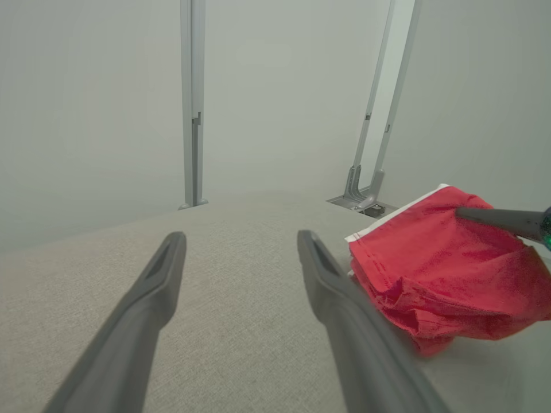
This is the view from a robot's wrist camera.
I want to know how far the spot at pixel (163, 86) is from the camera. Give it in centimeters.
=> 66.5 centimeters.
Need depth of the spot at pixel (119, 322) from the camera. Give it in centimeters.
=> 5.9 centimeters.
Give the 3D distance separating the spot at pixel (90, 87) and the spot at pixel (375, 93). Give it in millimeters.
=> 1200 millimeters.
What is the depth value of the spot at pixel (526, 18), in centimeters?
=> 95.6 centimeters.
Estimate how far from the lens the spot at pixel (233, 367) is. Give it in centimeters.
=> 20.7 centimeters.
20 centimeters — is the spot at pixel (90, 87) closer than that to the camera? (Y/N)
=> N.
